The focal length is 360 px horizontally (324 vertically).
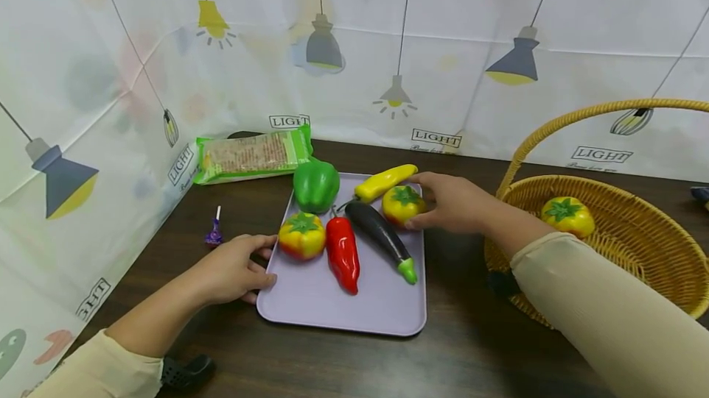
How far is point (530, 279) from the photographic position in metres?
0.342

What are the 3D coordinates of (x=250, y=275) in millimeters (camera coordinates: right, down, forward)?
(-128, 105, 450)

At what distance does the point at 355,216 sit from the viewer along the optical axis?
0.563m

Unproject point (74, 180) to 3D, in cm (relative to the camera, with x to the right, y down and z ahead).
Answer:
(-30.1, -2.2, 38.6)

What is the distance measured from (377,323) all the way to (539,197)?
32.5 cm

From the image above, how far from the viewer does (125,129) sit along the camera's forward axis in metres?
0.452

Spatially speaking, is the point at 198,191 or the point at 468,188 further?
the point at 198,191

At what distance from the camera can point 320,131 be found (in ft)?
2.407

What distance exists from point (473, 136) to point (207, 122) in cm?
50.5

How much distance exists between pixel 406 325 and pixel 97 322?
1.323 ft

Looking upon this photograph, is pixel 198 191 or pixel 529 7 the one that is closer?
pixel 529 7

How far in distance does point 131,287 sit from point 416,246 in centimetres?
41.2

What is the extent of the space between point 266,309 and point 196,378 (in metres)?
0.110

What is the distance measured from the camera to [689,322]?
26.3cm

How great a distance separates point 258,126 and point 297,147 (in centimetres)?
12.5

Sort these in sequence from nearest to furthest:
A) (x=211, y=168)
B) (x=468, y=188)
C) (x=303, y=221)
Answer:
(x=468, y=188) < (x=303, y=221) < (x=211, y=168)

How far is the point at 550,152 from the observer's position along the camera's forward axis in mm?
659

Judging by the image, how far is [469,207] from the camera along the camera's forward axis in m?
0.411

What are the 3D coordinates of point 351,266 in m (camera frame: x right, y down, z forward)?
(-0.004, 0.101, 0.489)

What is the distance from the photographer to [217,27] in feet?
1.926

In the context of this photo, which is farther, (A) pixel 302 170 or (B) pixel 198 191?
(B) pixel 198 191

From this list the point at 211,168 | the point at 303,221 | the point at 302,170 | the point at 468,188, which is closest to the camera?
the point at 468,188

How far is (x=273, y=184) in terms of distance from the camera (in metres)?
0.668
